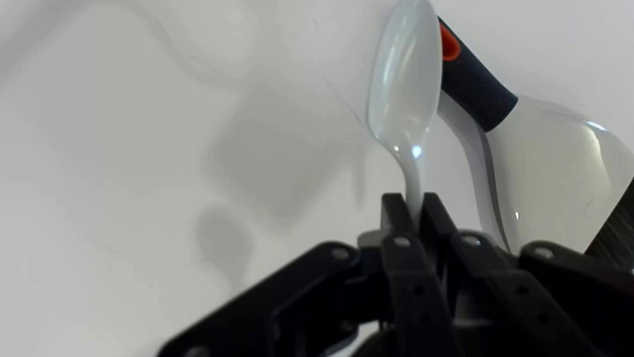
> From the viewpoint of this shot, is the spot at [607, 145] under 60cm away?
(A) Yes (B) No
(A) Yes
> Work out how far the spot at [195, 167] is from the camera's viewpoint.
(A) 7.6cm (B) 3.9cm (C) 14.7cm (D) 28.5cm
(D) 28.5cm
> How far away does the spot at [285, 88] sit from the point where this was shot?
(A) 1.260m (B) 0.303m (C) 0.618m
(B) 0.303m
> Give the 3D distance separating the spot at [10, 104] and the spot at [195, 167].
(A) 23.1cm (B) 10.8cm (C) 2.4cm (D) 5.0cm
(B) 10.8cm
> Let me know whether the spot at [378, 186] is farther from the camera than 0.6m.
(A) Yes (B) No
(B) No
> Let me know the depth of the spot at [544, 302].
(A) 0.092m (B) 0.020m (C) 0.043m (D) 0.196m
(A) 0.092m
